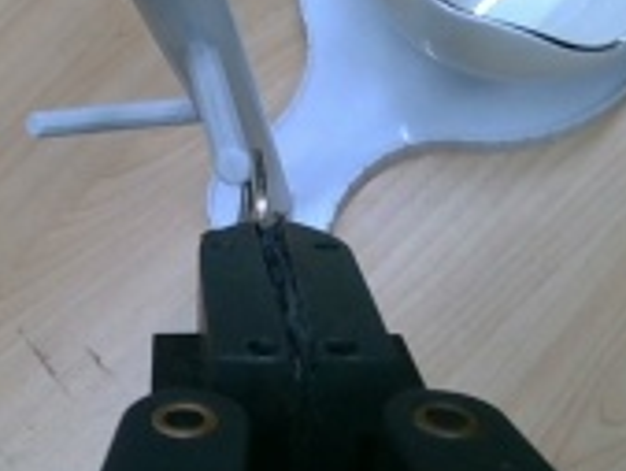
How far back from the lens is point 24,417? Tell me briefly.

From where the picture was taken, point 24,417 is about 36.3 cm away.

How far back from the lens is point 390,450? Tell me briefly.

From where the picture was taken, point 390,450 is about 7.4 cm away.

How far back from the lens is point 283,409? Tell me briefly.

From where the picture was taken, point 283,409 is about 8.2 cm away.

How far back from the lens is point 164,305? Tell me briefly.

From where the picture was taken, point 164,305 is about 37.1 cm away.

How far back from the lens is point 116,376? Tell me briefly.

From where the picture was taken, point 116,376 is about 36.5 cm away.

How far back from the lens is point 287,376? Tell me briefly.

From where the picture was taken, point 287,376 is about 8.2 cm away.

